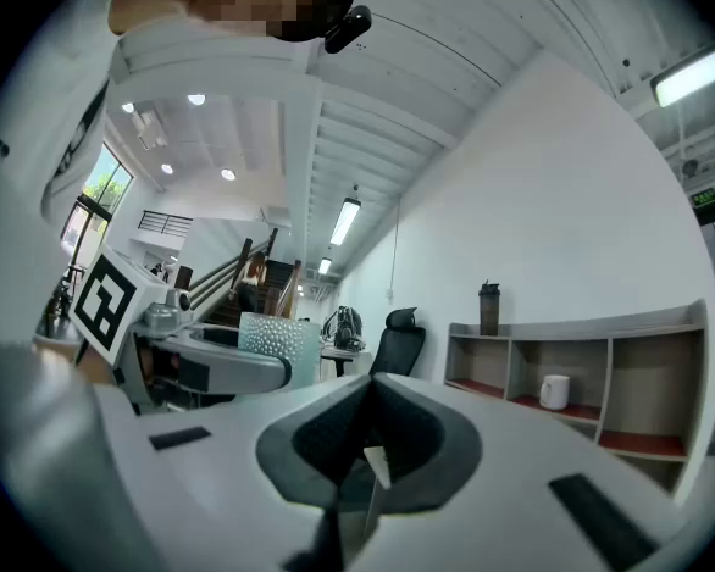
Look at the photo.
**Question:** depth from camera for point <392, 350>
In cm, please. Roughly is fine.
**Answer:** 125 cm

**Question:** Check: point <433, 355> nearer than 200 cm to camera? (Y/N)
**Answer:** Y

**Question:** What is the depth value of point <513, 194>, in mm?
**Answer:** 649 mm

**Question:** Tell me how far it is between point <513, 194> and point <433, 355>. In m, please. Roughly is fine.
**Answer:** 0.97 m

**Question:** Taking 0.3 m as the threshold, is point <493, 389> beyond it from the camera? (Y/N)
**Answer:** Y

